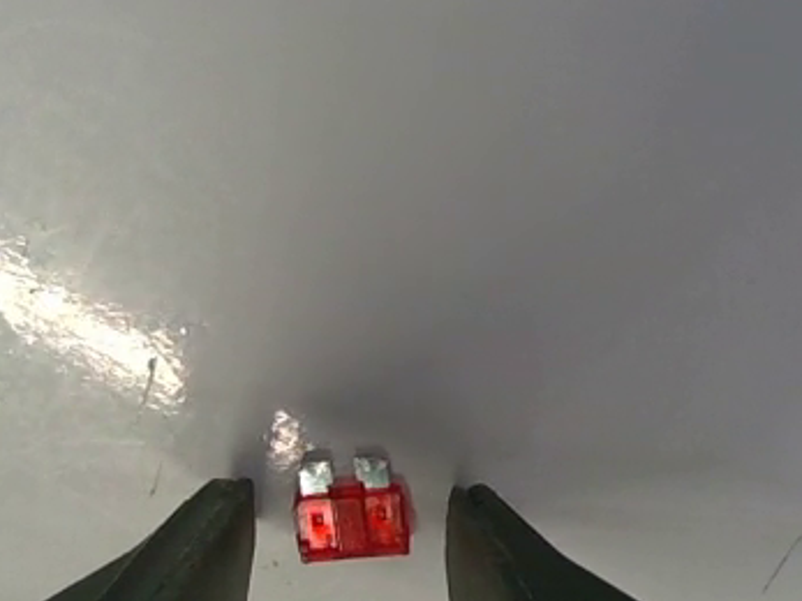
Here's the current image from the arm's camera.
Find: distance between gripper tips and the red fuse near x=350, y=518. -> 0.2 in.
